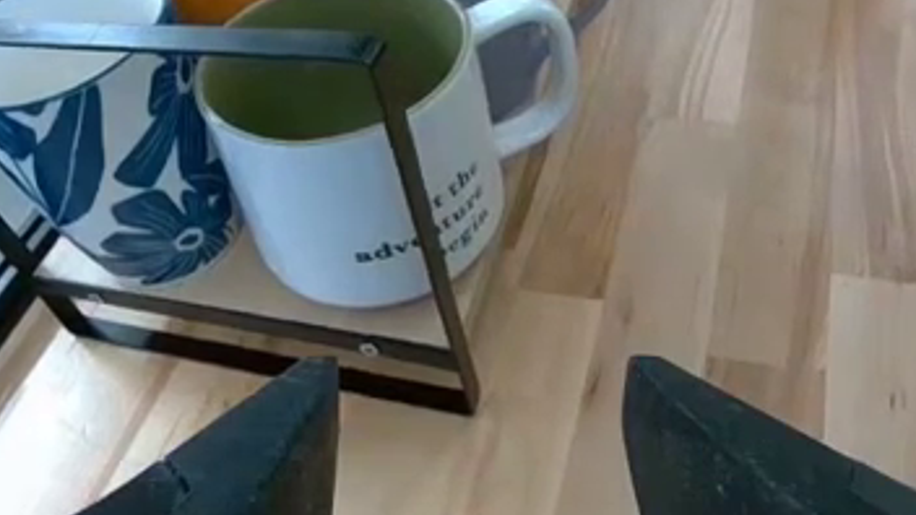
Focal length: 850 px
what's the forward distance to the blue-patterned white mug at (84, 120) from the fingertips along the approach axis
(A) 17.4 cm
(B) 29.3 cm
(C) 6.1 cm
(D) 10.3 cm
A
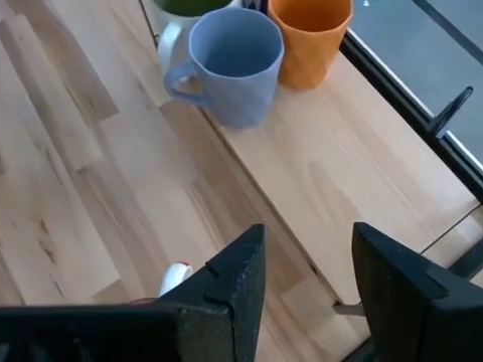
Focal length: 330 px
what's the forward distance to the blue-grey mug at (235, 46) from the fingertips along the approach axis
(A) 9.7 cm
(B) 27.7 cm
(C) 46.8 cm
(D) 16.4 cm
B
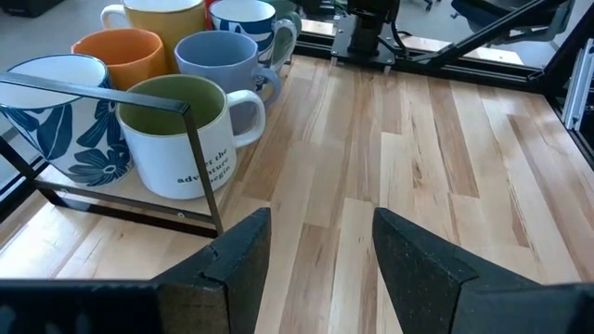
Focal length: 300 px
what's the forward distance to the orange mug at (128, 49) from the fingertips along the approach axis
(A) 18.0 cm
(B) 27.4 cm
B
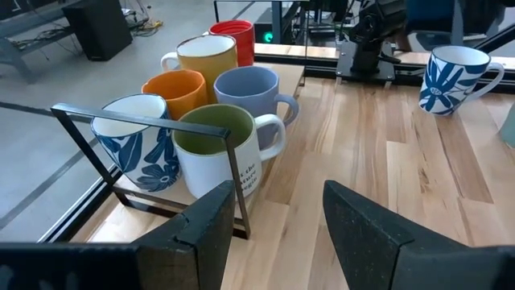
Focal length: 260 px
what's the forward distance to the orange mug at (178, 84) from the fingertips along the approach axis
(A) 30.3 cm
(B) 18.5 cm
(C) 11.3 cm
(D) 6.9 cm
A
